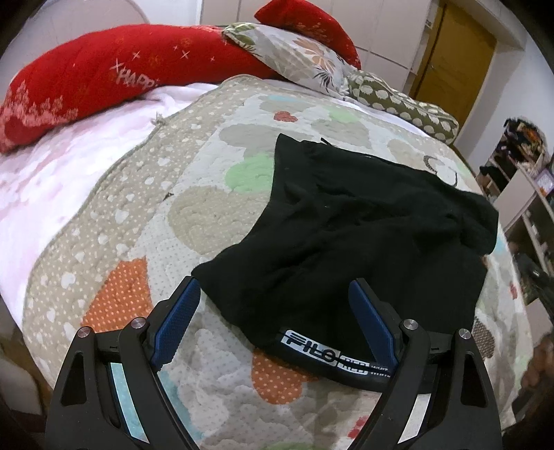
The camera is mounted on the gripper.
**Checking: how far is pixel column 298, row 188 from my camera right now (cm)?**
It's about 22.6 cm away.

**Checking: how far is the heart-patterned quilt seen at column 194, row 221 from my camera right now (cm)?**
It's about 20.1 cm away.

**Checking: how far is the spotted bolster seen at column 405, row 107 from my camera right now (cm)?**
It's about 51.2 cm away.

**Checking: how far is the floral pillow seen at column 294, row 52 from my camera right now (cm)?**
It's about 45.8 cm away.

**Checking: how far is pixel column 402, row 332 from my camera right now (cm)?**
It's about 6.5 cm away.

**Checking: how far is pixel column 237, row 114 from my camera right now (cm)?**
It's about 35.4 cm away.

